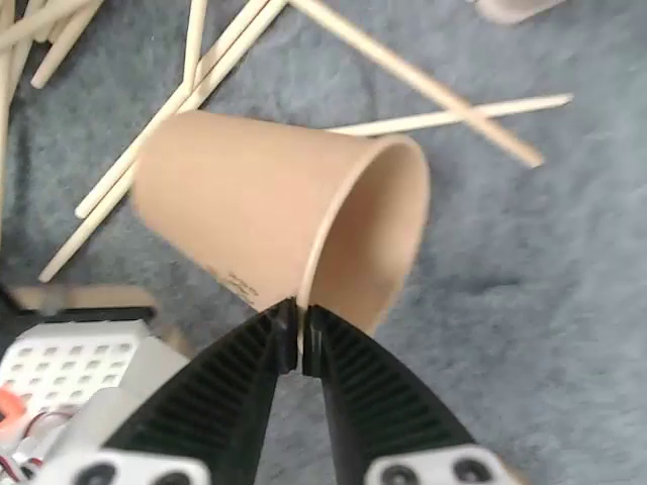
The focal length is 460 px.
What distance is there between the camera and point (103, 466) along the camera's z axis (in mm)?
73

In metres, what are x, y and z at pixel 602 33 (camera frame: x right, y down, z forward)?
(0.138, -0.100, 0.225)

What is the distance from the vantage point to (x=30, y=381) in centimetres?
20.9

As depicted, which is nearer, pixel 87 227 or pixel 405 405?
pixel 405 405

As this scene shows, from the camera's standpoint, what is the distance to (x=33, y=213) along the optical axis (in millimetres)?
207

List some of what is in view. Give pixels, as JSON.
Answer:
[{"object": "brown cup", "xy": [274, 216]}]

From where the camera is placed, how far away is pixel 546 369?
280 mm

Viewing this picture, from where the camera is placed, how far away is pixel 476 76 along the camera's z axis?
0.220m

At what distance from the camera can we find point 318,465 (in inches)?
10.77

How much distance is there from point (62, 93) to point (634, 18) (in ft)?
0.887

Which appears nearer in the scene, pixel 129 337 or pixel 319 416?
pixel 129 337

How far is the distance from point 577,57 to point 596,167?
0.192 ft

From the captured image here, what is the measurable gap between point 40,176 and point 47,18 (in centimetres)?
6.6

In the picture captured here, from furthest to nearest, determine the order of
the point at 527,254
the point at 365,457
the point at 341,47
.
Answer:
1. the point at 527,254
2. the point at 341,47
3. the point at 365,457

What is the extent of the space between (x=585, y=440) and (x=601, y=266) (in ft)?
0.403

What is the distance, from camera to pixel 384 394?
95mm

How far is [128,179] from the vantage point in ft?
0.675

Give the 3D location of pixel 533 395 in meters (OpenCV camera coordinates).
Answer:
(0.131, 0.097, 0.284)
